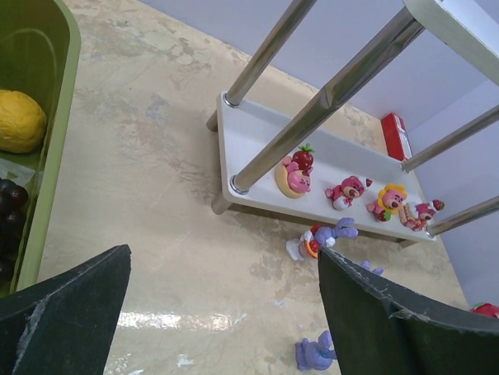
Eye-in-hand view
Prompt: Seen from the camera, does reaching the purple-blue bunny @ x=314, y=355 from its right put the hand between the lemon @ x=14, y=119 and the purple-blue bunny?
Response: no

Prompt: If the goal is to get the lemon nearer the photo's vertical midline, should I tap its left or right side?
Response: left

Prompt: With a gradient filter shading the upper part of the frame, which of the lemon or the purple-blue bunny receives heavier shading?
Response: the lemon

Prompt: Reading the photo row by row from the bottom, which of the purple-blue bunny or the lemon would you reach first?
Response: the purple-blue bunny

